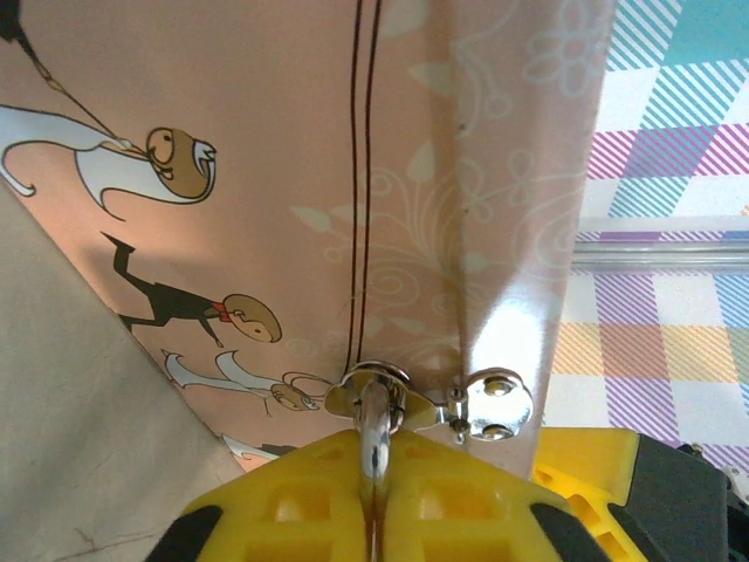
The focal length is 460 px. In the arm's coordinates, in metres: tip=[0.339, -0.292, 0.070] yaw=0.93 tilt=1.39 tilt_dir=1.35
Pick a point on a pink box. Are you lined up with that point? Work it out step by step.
Pink box: pixel (234, 176)
Spot straight below the gripper: (148, 438)
Error right in the image ≈ -0.032 m (measured parallel to the ground, though from here the point appears right of the landing spot)
Error up in the image ≈ 0.051 m
Image right, in the arm's axes = (cos(yaw), sin(yaw)) = (cos(0.93), sin(0.93)) = (0.598, 0.802)
Image up, in the arm's axes = (-sin(yaw), cos(yaw)) = (-0.802, 0.598)
Move = error right × image right + error up × image up = -0.032 × (0.598, 0.802) + 0.051 × (-0.802, 0.598) = (-0.060, 0.005) m
Goal = tip + move = (0.339, -0.292) + (-0.060, 0.005) = (0.279, -0.287) m
Length of the move = √((-0.060)² + 0.005²) = 0.060 m
Lined up (within 0.02 m)? 0.060 ≥ 0.02, so no
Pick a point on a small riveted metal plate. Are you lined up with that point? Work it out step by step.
Small riveted metal plate: pixel (494, 404)
Spot straight below the gripper: (148, 438)
Error right in the image ≈ -0.005 m (measured parallel to the ground, though from here the point appears right of the landing spot)
Error up in the image ≈ 0.014 m
Image right, in the arm's axes = (cos(yaw), sin(yaw)) = (cos(0.93), sin(0.93)) = (0.598, 0.802)
Image up, in the arm's axes = (-sin(yaw), cos(yaw)) = (-0.802, 0.598)
Move = error right × image right + error up × image up = -0.005 × (0.598, 0.802) + 0.014 × (-0.802, 0.598) = (-0.014, 0.004) m
Goal = tip + move = (0.339, -0.292) + (-0.014, 0.004) = (0.325, -0.288) m
Length of the move = √((-0.014)² + 0.004²) = 0.015 m
Lined up (within 0.02 m)? 0.015 < 0.02, so yes
